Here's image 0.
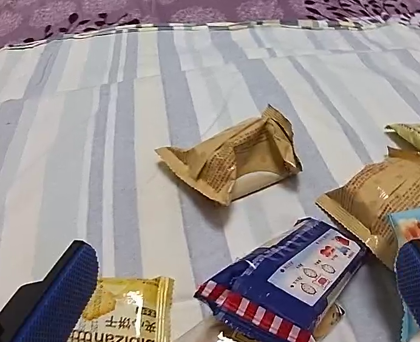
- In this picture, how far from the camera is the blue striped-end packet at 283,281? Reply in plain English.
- 158 mm or so.
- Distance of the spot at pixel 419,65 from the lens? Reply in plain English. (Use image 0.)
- Around 426 mm.
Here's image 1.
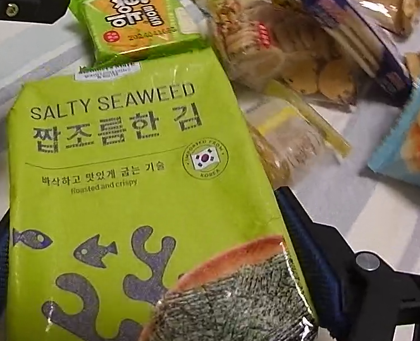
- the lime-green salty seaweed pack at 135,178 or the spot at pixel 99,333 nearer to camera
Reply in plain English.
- The spot at pixel 99,333 is closer to the camera.
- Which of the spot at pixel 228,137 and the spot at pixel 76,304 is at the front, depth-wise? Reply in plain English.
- The spot at pixel 76,304 is the nearer one.
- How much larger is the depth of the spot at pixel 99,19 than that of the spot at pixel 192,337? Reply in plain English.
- Around 89 mm deeper.
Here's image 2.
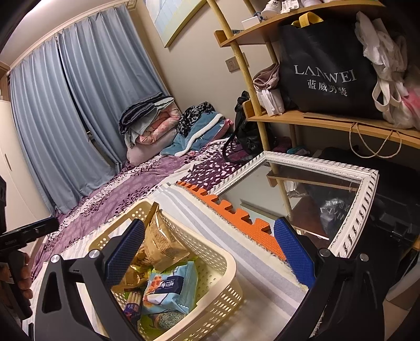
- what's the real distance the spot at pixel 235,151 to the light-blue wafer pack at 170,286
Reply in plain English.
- About 801 mm apart.
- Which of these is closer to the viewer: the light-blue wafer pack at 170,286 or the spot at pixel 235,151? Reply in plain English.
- Closer: the light-blue wafer pack at 170,286
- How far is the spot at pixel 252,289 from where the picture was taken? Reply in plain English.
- Maybe 185 mm.
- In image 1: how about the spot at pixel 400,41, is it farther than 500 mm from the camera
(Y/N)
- N
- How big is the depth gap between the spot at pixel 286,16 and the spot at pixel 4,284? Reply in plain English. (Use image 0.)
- Estimated 415 mm.
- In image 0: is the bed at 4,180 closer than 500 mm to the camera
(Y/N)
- Y
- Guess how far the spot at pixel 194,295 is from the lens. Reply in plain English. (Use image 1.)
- Roughly 86 mm.
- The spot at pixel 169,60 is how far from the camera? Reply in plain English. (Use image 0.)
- 496 mm, roughly.
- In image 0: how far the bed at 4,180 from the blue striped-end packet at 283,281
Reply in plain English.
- Around 256 mm.
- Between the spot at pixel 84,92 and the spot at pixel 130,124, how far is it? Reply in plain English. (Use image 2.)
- It's about 750 mm.
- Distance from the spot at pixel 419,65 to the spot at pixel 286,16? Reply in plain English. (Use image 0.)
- approx 294 mm
